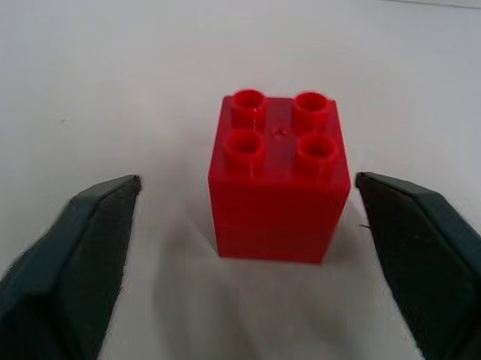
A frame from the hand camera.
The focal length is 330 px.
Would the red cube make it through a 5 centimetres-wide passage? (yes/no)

yes

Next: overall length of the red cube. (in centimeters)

4.9 centimetres

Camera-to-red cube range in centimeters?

7.9 centimetres

